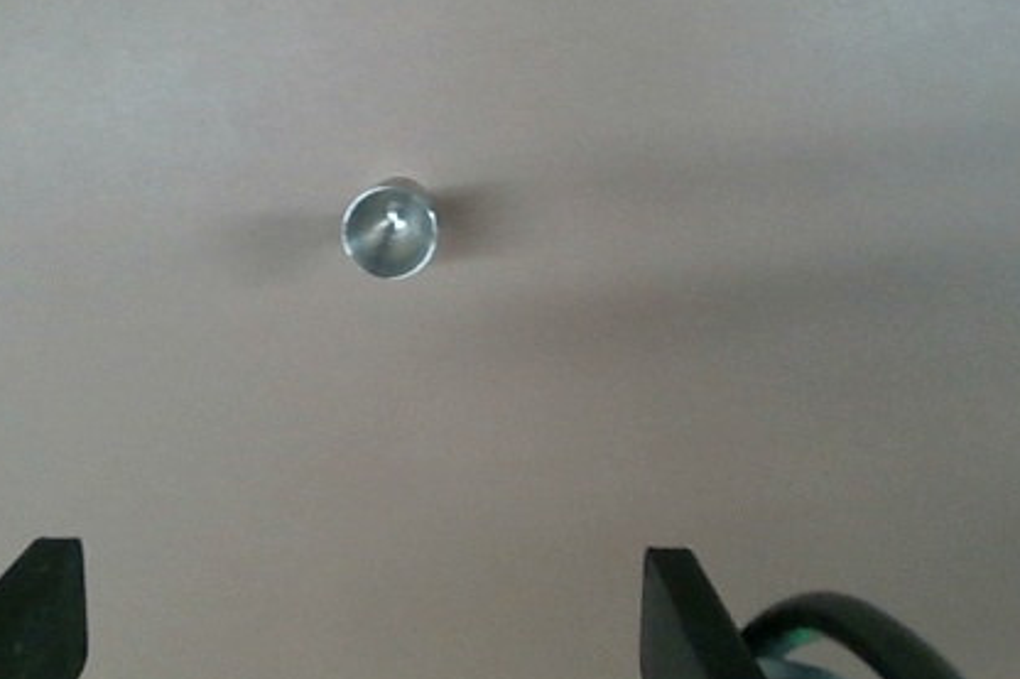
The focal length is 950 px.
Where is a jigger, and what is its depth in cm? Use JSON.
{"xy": [391, 229], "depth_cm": 49.9}
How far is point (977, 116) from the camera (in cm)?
59.2
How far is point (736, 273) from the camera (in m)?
0.606
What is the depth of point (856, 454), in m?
0.621
